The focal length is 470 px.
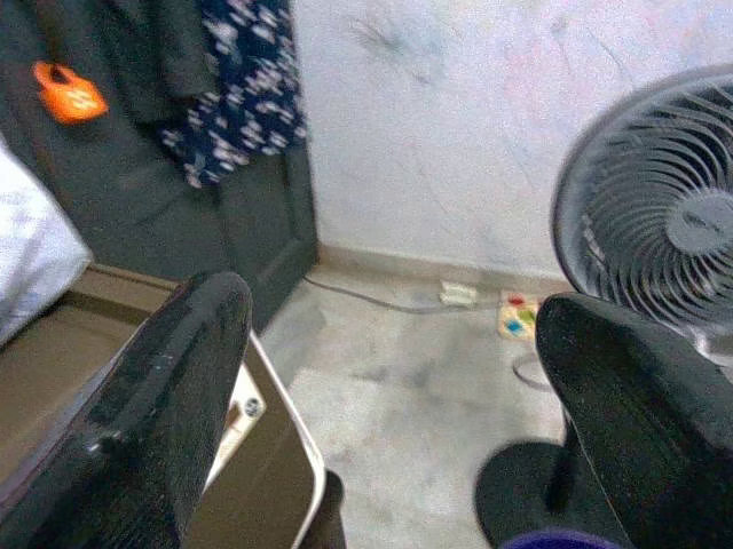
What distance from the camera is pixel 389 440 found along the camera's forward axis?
1.002 metres

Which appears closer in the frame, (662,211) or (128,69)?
(662,211)

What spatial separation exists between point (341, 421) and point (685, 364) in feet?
3.393

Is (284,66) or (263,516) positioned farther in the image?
(284,66)

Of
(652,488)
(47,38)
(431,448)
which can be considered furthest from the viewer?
(431,448)

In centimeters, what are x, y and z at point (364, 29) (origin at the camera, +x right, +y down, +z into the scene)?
(-1.1, -61.1, 116.1)

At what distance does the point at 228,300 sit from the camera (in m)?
0.086

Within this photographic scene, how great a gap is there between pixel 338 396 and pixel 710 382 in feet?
3.548

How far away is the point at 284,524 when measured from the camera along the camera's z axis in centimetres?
36.1

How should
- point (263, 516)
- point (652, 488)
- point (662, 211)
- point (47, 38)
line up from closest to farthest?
point (652, 488)
point (263, 516)
point (662, 211)
point (47, 38)

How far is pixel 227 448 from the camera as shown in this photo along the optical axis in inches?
11.98

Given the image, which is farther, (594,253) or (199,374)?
(594,253)

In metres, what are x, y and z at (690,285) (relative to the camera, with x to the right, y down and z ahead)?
(0.326, 0.012, 0.472)

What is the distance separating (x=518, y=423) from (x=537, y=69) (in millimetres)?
816

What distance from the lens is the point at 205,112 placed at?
0.868 metres

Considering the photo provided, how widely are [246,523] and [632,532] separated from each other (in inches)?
12.11

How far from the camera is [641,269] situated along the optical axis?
0.484 meters

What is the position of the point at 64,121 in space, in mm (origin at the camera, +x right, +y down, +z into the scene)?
(-431, -216, 659)

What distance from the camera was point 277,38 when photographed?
97.4 cm

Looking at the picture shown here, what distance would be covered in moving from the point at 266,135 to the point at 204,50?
27.2cm

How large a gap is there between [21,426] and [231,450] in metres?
0.118

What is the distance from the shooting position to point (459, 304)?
134.9cm

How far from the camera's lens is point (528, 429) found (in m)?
1.008
